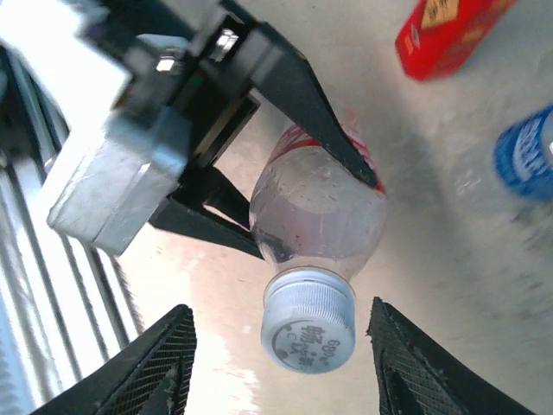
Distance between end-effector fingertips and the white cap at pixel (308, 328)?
0.4 inches
